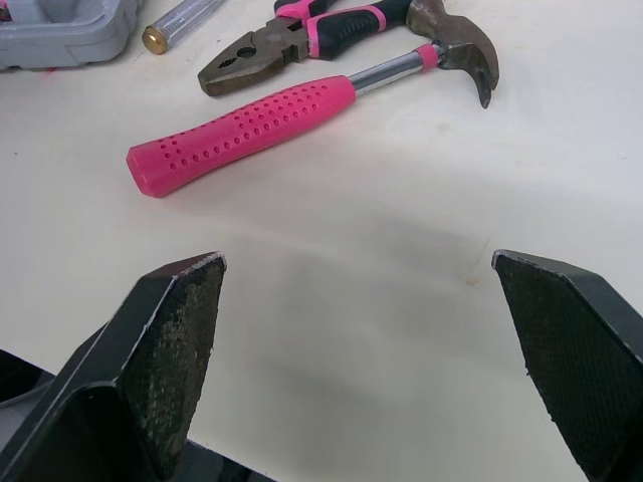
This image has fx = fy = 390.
Q1. I'd like the distance from the camera to point x=323, y=456. (Unit: cm) A rough figure will do. Say it as you would aloud.
A1. eleven centimetres

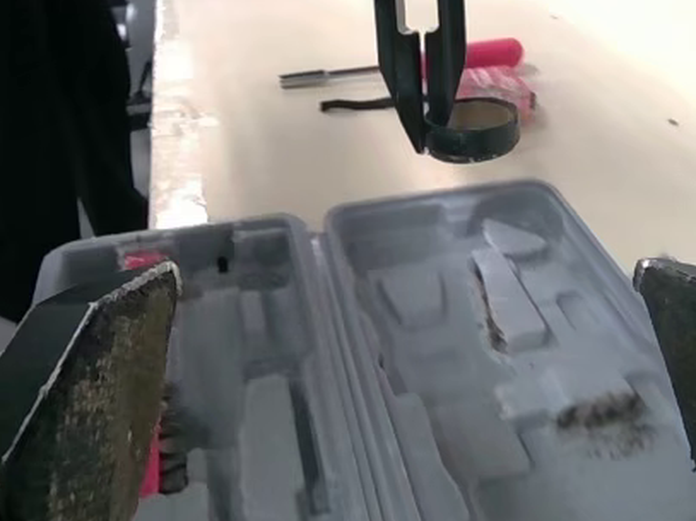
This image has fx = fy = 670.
Q2. I'd like the distance from the camera to point x=695, y=444. (Unit: cm) A rough figure will do. Say it as you would aloud.
A2. nine centimetres

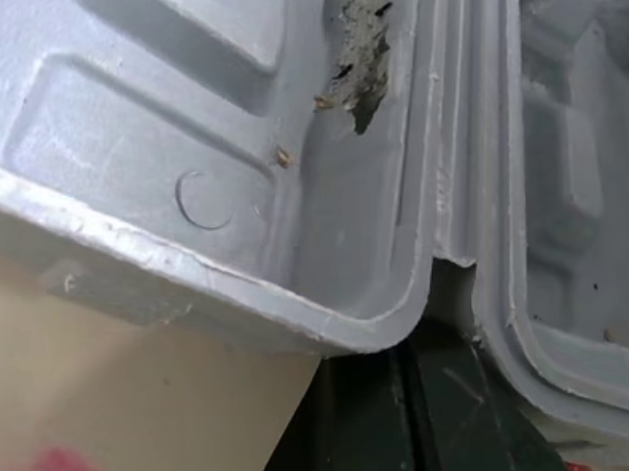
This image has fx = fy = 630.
Q3. I'd like the distance from the camera to point x=46, y=404. (Unit: cm) A rough figure will do. Say it as you would aloud.
A3. eight centimetres

